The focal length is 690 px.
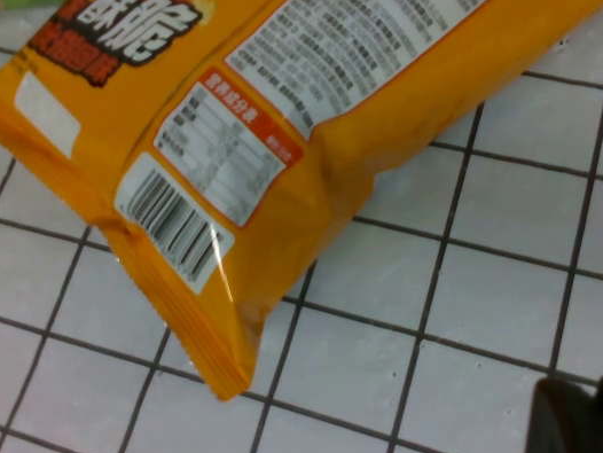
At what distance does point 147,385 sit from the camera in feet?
0.870

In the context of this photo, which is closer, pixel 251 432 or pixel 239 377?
pixel 239 377

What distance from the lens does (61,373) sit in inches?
10.70

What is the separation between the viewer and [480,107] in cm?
28.6

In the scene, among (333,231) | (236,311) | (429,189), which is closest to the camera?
(236,311)

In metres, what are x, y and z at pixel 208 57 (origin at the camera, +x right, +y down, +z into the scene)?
(-0.029, -0.053, 0.220)

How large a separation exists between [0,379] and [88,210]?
83mm

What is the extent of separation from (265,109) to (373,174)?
62 millimetres

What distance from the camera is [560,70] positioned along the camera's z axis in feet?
0.942

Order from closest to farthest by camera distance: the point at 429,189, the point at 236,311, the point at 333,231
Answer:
the point at 236,311 < the point at 333,231 < the point at 429,189

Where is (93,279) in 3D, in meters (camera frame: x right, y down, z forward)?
(-0.084, 0.021, 0.283)

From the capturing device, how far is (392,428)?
0.812ft

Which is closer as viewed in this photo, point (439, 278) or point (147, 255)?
point (147, 255)

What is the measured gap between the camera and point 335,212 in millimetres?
236

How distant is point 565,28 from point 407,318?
4.65 inches

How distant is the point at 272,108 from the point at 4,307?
0.151m

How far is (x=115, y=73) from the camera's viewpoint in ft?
0.760

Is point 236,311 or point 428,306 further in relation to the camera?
point 428,306

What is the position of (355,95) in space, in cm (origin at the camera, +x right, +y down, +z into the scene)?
(1.7, -4.1, 21.7)

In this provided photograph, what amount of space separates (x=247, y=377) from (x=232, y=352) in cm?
1.1

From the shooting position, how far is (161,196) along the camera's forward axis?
0.218 m

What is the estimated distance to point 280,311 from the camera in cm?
26.8

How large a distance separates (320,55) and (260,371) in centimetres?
11.9
